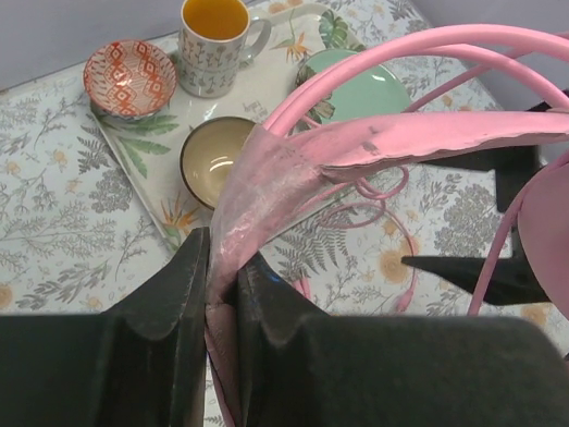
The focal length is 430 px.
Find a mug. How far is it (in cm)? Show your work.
Position in the image: (217, 21)
Edges: (181, 83), (241, 1)
Apparent size = √((241 - 181)² + (83 - 1)²) = 102 px
Real size ≈ 13.4 cm
Distance from the camera = focal length · real size / apparent size = 430 · 13.4 / 102 = 56.5 cm
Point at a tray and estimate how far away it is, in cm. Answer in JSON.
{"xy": [146, 146], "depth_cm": 57.8}
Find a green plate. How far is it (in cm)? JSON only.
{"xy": [376, 92], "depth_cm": 67.7}
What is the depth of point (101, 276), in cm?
51.1
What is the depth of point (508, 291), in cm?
30.1
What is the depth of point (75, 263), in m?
0.510
